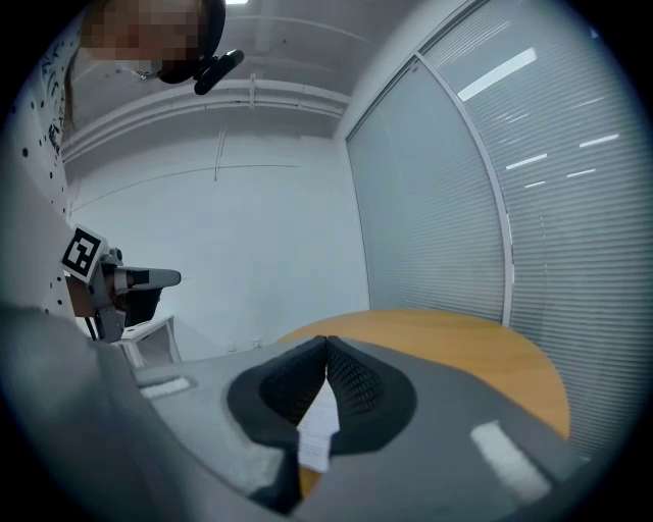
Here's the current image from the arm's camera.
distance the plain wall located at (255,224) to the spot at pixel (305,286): 0.79 m
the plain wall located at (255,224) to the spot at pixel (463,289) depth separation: 0.76 m
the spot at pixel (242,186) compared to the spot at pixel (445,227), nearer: the spot at pixel (445,227)
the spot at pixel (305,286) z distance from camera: 1.52 m
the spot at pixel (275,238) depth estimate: 1.46 m
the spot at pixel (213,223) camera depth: 1.27 m
